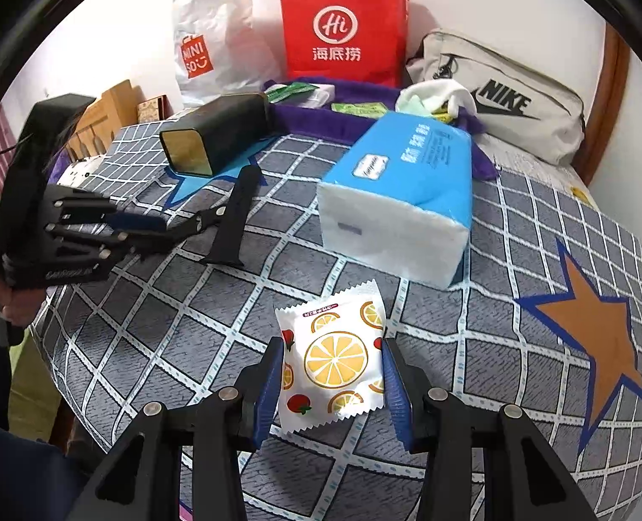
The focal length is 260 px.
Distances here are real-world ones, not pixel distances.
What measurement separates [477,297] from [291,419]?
128 mm

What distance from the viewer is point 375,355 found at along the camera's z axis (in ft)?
0.345

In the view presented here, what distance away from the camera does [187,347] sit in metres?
0.138

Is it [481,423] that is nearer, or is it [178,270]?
[481,423]

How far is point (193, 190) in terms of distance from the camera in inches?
9.54

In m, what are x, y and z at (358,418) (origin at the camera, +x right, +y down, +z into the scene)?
(0.016, 0.072, 0.102)

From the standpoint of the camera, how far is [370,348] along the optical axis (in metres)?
0.107

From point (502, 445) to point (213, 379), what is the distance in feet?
0.454

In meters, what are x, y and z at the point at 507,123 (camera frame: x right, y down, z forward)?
(0.305, -0.237, 0.309)

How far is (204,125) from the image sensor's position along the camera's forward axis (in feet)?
0.718

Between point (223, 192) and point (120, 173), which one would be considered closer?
point (223, 192)

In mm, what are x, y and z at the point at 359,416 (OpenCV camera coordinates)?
(17, 71, 103)

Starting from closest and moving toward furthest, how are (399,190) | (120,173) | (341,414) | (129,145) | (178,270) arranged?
1. (341,414)
2. (399,190)
3. (178,270)
4. (120,173)
5. (129,145)

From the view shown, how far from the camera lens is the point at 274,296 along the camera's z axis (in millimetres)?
157

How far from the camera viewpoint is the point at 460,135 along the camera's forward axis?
0.183m

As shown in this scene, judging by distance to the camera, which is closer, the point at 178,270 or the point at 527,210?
the point at 178,270

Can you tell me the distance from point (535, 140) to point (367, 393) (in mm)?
478

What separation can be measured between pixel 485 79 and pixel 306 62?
1.111 ft

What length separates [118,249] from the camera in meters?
0.141

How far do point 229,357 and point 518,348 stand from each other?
166 mm

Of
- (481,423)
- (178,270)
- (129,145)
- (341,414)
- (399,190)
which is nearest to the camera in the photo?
(481,423)

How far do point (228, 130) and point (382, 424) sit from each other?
0.293 metres

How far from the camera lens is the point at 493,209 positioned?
0.204 metres
